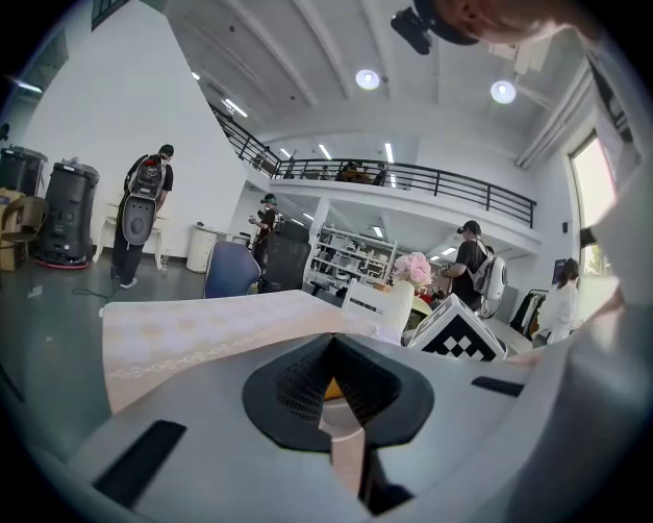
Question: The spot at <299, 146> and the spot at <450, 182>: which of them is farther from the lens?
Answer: the spot at <299, 146>

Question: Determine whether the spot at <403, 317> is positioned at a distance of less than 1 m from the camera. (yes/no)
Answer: yes

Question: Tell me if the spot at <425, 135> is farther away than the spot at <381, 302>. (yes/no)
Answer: yes

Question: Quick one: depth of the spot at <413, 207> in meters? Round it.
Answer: approximately 2.9 m

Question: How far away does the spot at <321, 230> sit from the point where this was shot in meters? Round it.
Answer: approximately 3.9 m

